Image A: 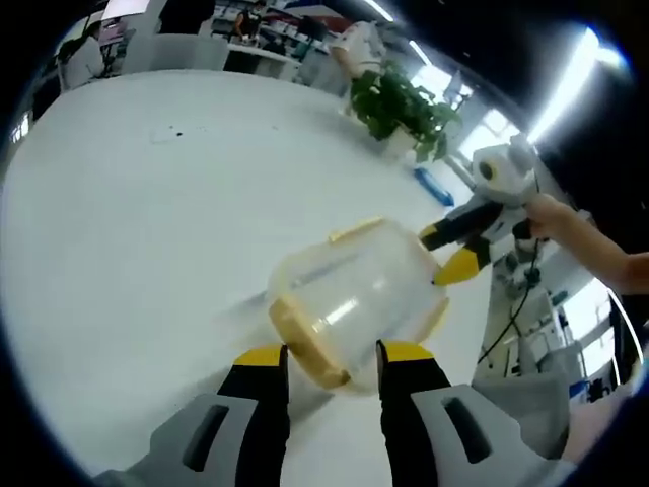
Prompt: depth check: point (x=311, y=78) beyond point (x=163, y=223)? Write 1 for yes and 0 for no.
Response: 1

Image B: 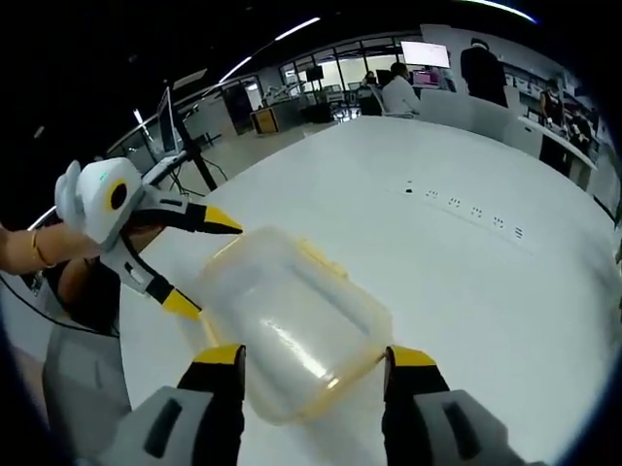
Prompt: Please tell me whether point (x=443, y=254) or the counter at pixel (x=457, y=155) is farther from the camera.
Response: the counter at pixel (x=457, y=155)

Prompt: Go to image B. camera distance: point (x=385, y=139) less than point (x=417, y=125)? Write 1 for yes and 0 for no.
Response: 1

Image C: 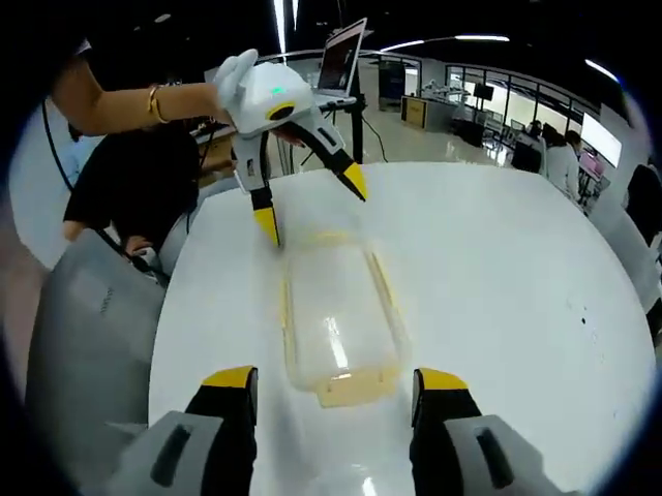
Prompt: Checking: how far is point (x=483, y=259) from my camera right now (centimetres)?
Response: 24.9 cm

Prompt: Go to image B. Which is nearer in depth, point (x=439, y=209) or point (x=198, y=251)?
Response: point (x=439, y=209)

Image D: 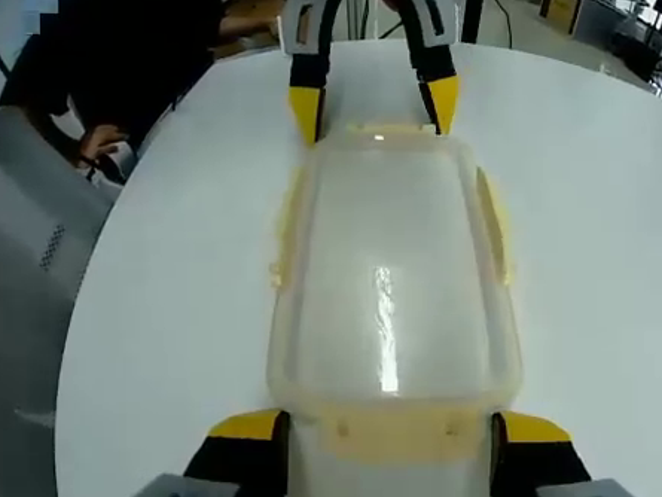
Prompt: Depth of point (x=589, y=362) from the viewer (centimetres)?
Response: 10.9 cm

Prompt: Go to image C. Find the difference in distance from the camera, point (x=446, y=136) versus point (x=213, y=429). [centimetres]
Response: 322.0 cm

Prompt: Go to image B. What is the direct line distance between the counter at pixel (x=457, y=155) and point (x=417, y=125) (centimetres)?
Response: 33.5 cm

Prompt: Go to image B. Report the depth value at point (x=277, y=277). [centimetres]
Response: 23.1 cm

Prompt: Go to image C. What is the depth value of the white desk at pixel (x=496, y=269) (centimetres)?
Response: 23.6 cm

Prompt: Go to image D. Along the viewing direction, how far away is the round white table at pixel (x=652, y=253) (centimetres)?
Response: 13.3 cm

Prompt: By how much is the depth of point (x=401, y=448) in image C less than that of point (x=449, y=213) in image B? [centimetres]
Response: 14.2 cm

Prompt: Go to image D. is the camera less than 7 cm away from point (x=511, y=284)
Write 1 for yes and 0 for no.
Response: 0

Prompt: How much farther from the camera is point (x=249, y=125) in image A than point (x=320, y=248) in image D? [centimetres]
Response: 19.7 cm

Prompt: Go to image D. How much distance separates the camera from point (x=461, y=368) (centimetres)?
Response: 12.3 cm

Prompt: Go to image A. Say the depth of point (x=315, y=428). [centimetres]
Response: 12.8 cm

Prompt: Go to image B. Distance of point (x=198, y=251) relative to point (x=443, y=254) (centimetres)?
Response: 40.4 cm

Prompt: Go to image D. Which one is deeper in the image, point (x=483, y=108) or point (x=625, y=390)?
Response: point (x=483, y=108)

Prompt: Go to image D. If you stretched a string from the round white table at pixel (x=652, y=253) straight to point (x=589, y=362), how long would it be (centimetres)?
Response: 11.3 cm

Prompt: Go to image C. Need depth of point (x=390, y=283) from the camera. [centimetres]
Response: 23.4 cm

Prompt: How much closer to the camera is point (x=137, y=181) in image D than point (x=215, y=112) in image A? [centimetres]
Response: 10.1 cm

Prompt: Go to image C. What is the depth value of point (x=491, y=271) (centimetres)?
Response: 23.4 cm

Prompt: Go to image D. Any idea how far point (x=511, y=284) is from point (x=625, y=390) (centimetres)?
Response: 9.2 cm

